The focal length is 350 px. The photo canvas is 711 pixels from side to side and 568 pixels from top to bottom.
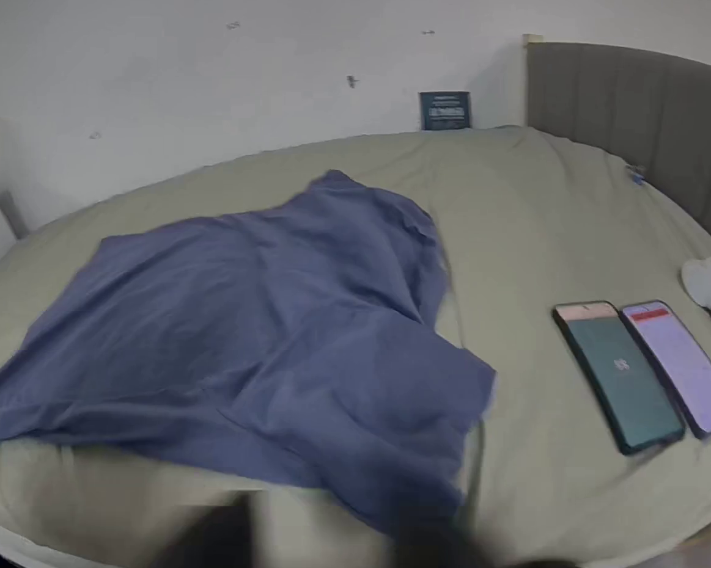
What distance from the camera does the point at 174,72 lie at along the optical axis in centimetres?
97.0

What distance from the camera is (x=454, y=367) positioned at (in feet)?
0.841

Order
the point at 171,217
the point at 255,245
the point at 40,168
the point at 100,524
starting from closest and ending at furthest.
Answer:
the point at 100,524 → the point at 255,245 → the point at 171,217 → the point at 40,168

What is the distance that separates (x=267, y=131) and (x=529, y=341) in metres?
1.121

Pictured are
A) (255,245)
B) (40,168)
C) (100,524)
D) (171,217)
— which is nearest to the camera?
(100,524)

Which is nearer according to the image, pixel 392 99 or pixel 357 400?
pixel 357 400

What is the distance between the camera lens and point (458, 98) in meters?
1.095

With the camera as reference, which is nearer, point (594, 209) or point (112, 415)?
point (112, 415)

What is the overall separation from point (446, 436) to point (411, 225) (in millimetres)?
274

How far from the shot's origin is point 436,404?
9.16 inches

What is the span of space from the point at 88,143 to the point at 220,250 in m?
1.161

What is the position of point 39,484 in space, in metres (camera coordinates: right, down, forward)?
(-0.291, 0.170, 0.188)

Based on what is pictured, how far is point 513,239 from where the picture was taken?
41.8 centimetres

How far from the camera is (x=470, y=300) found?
33.5 cm

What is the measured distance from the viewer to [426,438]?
21.3cm

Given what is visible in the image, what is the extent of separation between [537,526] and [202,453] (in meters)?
0.239

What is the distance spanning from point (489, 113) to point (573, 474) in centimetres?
123.9

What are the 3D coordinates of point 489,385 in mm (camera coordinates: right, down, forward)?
(104, 74, 246)

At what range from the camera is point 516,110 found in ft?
3.576

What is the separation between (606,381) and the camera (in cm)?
23.3

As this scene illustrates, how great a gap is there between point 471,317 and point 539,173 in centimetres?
45.4

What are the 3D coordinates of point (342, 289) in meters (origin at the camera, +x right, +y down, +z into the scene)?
(-0.013, 0.006, 0.354)

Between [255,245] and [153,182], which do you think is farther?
[153,182]
